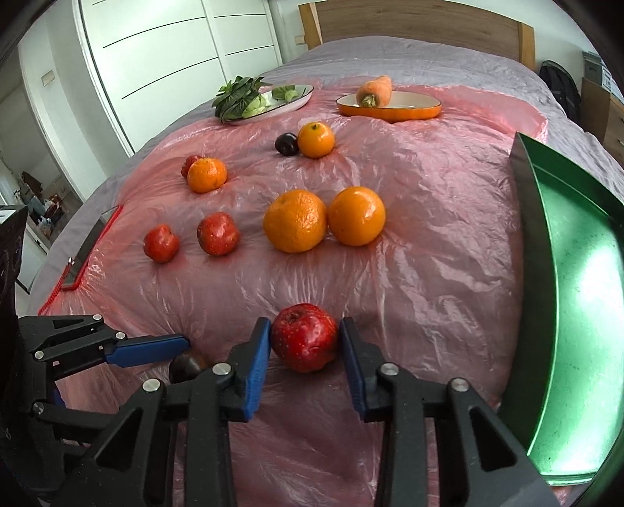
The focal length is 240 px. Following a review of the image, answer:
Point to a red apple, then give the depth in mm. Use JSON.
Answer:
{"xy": [304, 336], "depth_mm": 97}

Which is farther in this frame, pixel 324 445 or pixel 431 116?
pixel 431 116

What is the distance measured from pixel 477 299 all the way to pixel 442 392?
6.1 centimetres

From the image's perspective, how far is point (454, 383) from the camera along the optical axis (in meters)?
0.062

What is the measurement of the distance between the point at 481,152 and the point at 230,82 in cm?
44.2

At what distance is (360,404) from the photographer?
6.6 centimetres

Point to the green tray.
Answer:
(577, 312)

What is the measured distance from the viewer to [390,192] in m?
0.160

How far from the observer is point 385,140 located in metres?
0.196

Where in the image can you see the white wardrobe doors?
(156, 58)

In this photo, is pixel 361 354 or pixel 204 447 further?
pixel 361 354

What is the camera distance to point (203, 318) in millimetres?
133

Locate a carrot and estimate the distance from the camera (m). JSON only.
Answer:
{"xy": [375, 91], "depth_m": 0.267}

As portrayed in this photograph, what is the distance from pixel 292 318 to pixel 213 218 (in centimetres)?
10.6

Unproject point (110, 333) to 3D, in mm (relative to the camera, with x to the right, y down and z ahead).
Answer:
(-125, 47, 112)

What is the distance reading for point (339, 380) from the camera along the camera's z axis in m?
0.099

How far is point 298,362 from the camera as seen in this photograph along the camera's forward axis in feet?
0.321

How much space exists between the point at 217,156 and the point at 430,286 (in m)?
0.285

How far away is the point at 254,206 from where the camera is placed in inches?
7.69

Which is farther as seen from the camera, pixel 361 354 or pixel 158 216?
pixel 158 216

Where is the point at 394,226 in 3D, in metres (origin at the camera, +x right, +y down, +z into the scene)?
(0.056, -0.022, 0.144)

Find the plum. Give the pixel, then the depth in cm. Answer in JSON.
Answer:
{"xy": [187, 366], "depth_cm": 11.1}
